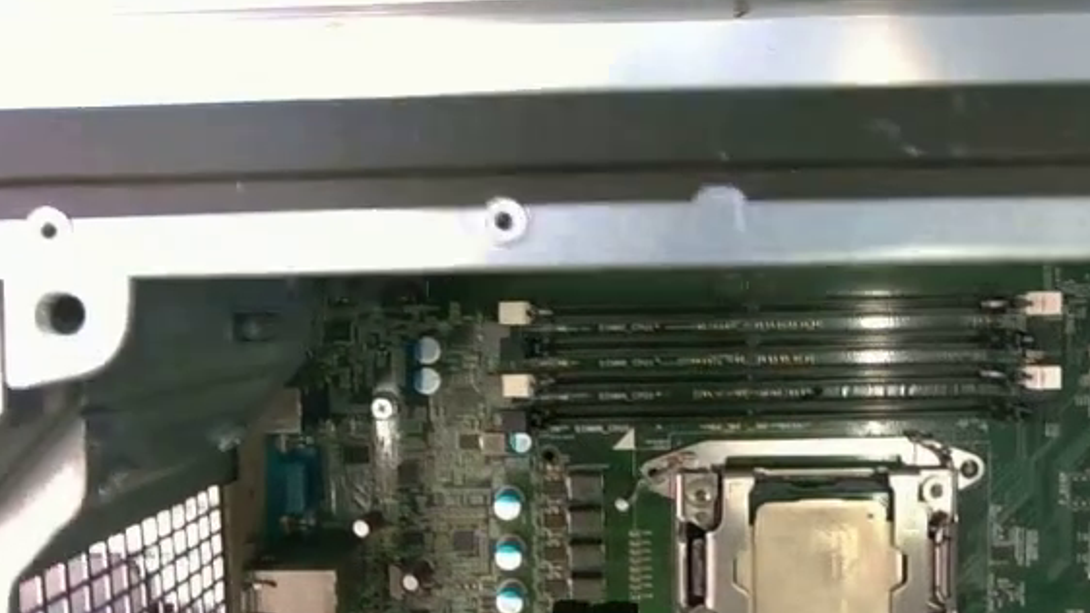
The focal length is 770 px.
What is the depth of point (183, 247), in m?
0.083
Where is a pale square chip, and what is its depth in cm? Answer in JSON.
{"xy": [825, 555], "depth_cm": 22.3}
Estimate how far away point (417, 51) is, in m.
0.250
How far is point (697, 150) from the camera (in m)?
0.080
